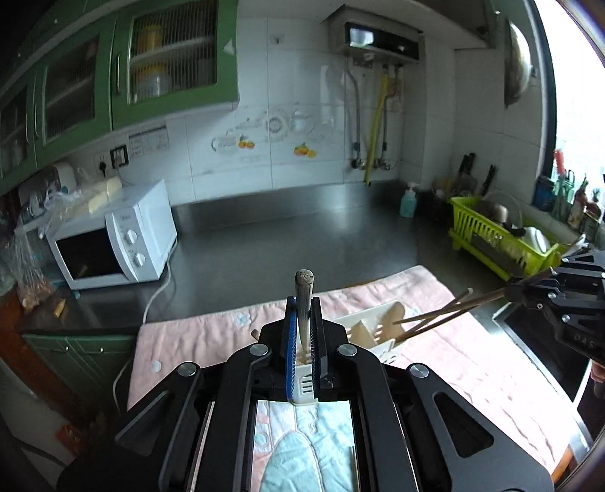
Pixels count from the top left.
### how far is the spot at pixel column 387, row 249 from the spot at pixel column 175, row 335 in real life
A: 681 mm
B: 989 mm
A

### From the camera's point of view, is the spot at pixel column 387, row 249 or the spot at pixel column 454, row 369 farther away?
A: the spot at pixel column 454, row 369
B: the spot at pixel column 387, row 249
B

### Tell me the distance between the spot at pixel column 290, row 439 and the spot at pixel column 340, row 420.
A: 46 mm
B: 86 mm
B

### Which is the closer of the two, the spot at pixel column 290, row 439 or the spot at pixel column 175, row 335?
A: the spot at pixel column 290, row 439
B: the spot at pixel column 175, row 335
A

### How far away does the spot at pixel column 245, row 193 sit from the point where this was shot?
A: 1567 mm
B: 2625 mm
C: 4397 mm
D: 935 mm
D

